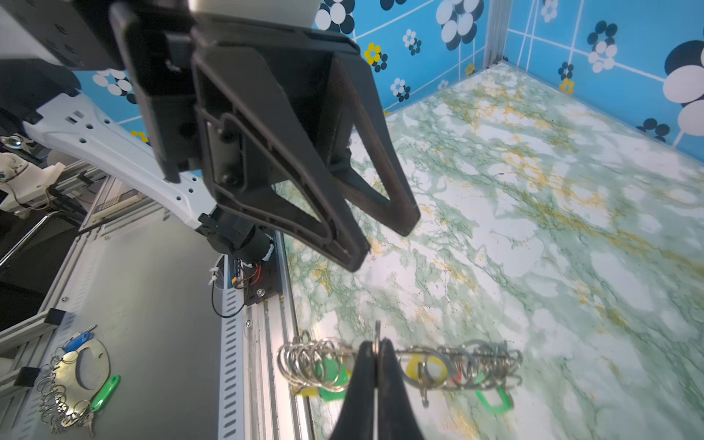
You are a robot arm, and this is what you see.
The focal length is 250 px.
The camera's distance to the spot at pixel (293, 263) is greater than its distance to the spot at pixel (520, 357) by 15.8 centimetres.
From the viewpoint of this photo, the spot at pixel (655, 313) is 30.7 centimetres away.
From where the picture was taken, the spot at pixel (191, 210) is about 35.9 centimetres away.
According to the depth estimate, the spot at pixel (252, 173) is 11.5 centimetres from the camera.
